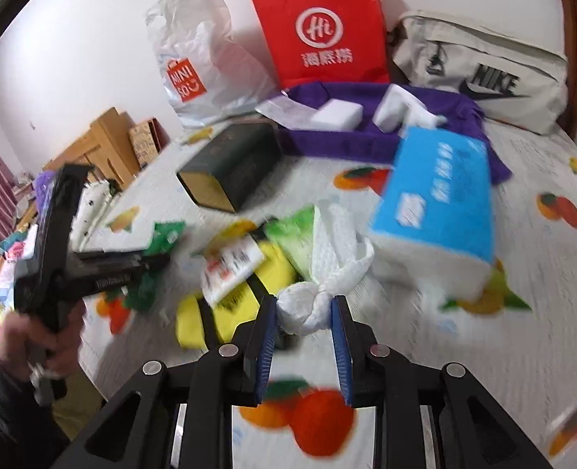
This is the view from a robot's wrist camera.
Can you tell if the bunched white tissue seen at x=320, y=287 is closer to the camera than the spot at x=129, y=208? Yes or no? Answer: yes
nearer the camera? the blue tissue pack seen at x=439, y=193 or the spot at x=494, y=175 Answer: blue tissue pack seen at x=439, y=193
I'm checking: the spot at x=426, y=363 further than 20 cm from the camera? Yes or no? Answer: no
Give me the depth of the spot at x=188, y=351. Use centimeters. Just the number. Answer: 19.1
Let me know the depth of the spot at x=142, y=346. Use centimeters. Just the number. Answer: 20.5
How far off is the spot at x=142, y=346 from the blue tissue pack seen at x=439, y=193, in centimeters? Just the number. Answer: 29.5
